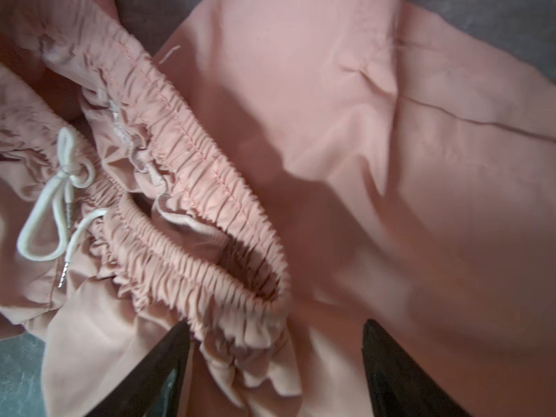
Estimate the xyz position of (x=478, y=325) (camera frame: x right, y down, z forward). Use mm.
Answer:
(95, 52, 115)

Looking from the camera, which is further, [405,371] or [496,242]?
[496,242]

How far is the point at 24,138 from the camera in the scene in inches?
5.50

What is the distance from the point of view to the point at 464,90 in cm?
12.3

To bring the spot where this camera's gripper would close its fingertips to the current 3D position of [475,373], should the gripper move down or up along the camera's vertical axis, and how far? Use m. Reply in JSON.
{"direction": "down", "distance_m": 0.024}

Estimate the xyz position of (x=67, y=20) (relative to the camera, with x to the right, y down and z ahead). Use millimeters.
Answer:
(-118, -99, 126)

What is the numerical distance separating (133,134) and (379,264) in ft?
0.50

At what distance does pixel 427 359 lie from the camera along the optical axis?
0.12 meters

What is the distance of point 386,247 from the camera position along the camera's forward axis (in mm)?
129

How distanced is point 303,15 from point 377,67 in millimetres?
57

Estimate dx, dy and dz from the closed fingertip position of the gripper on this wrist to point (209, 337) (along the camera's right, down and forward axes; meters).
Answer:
(-0.025, 0.003, 0.004)

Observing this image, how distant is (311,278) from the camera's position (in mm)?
139

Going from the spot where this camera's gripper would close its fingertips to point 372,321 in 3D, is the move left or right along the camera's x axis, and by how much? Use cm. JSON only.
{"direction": "right", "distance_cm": 4.0}

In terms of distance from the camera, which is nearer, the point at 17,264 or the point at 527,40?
the point at 527,40

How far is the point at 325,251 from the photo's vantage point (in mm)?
137

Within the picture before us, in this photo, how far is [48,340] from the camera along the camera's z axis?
0.403 ft

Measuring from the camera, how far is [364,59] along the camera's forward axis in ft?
0.43

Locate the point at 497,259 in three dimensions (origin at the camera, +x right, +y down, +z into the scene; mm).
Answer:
(104, 23, 115)

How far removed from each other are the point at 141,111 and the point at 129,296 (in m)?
0.09

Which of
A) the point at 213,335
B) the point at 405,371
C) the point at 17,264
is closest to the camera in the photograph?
the point at 405,371

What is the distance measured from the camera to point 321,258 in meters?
0.14

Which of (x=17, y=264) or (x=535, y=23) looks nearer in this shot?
(x=535, y=23)

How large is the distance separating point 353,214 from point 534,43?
0.383ft

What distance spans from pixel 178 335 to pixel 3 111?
166mm

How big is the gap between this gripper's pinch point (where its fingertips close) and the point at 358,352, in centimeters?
5.5

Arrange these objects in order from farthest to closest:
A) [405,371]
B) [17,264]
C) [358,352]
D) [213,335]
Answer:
[17,264]
[358,352]
[213,335]
[405,371]

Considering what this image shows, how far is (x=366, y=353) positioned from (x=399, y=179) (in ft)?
0.27
